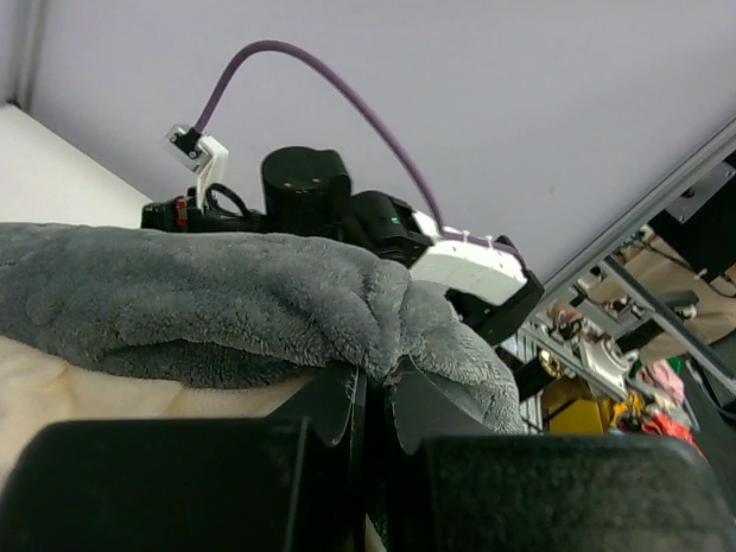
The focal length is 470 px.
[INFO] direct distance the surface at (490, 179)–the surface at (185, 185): 23.3 inches
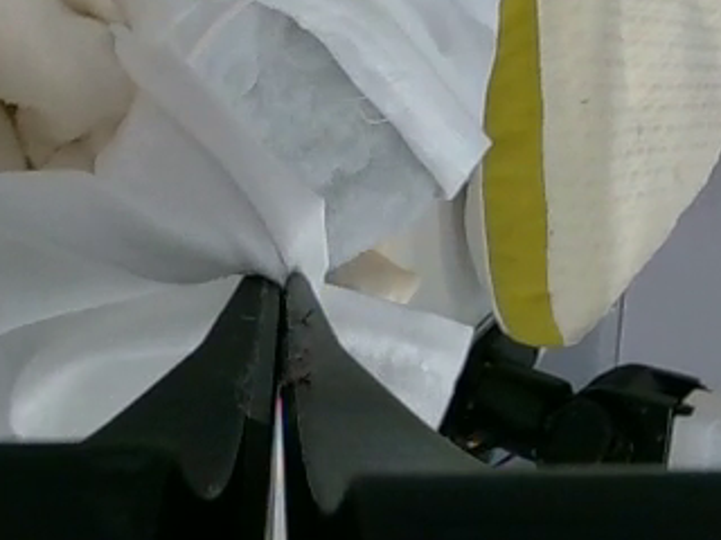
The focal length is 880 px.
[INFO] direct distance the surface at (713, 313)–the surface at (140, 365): 32.2 inches
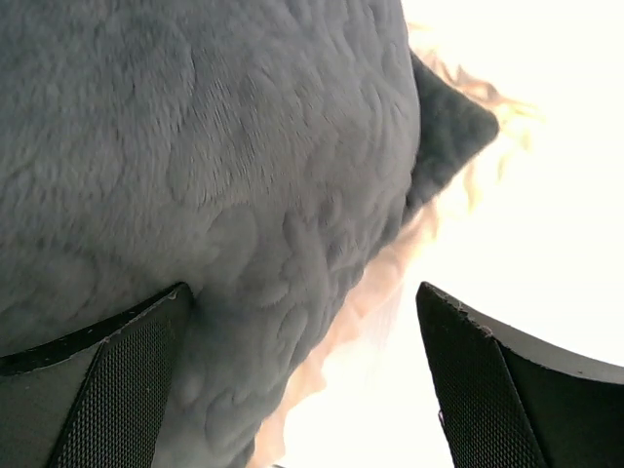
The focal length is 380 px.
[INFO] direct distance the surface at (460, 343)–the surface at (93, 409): 3.7 inches
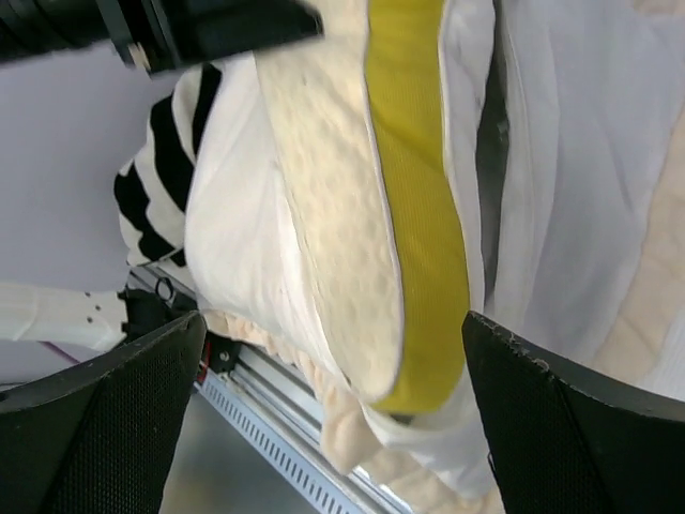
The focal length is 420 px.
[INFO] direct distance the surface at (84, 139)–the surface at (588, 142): 30.5 inches
